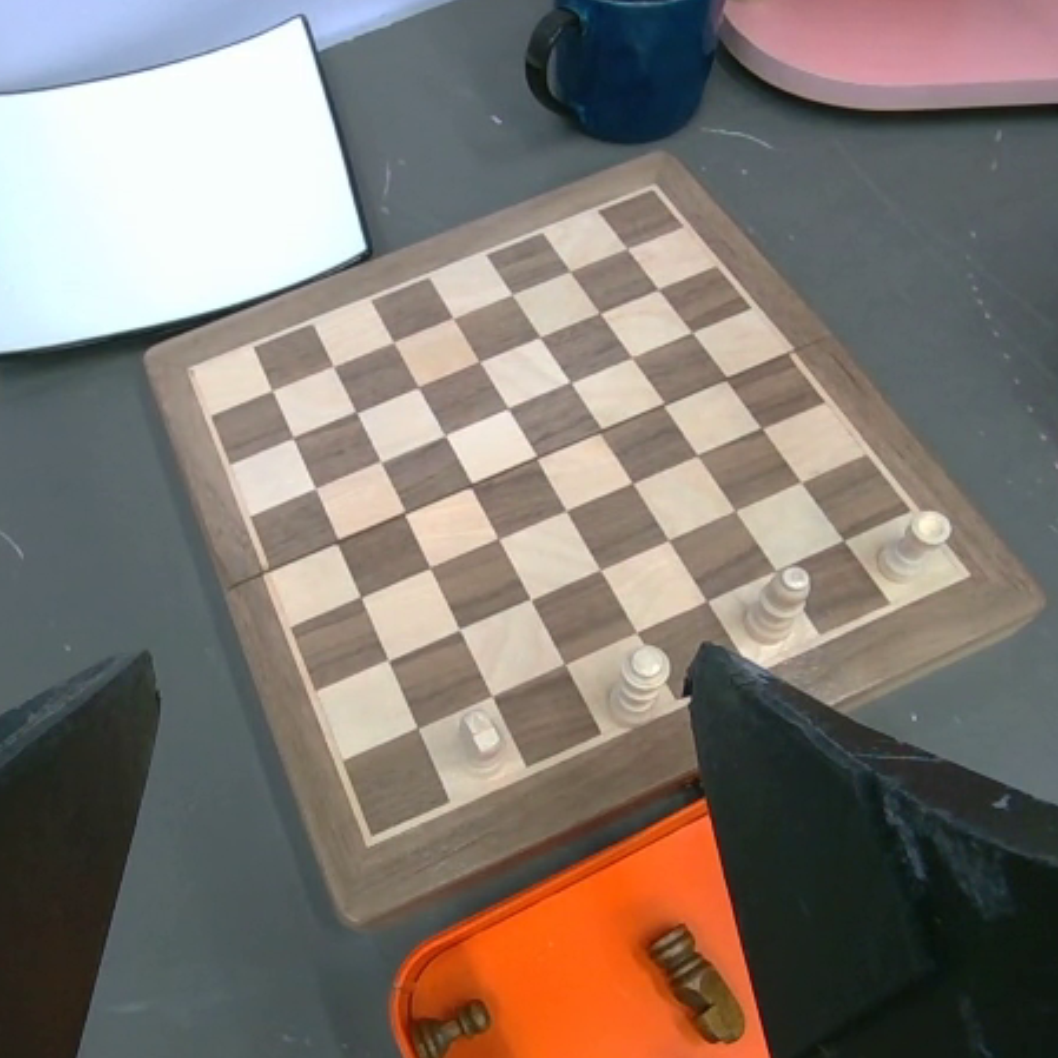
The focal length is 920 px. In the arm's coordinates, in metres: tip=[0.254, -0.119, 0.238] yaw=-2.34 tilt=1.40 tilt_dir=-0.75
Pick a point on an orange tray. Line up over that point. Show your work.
Orange tray: pixel (592, 1037)
Spot straight below the gripper: (489, 903)
Error right in the image: about 0.034 m
Error up in the image: about -0.044 m
Image right, in the arm's axes = (cos(yaw), sin(yaw)) = (cos(-2.34), sin(-2.34)) = (-0.696, -0.718)
Image up, in the arm's axes = (-sin(yaw), cos(yaw)) = (0.718, -0.696)
Move = error right * image right + error up * image up = 0.034 * (-0.696, -0.718) + (-0.044) * (0.718, -0.696) = (-0.055, 0.006) m
Target = tip + move = (0.254, -0.119) + (-0.055, 0.006) = (0.199, -0.113) m
Distance to move = sqrt((-0.055)^2 + 0.006^2) = 0.055 m
Lined up to begin with (within 0.02 m)? 0.055 >= 0.02, so no
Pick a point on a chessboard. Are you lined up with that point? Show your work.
Chessboard: pixel (524, 448)
Spot straight below the gripper: (489, 903)
Error right in the image: about 0.023 m
Error up in the image: about 0.181 m
Image right, in the arm's axes = (cos(yaw), sin(yaw)) = (cos(-2.34), sin(-2.34)) = (-0.696, -0.718)
Image up, in the arm's axes = (-sin(yaw), cos(yaw)) = (0.718, -0.696)
Move = error right * image right + error up * image up = 0.023 * (-0.696, -0.718) + 0.181 * (0.718, -0.696) = (0.114, -0.142) m
Target = tip + move = (0.254, -0.119) + (0.114, -0.142) = (0.368, -0.261) m
Distance to move = sqrt(0.114^2 + (-0.142)^2) = 0.182 m
Lined up (within 0.02 m)? 0.182 >= 0.02, so no
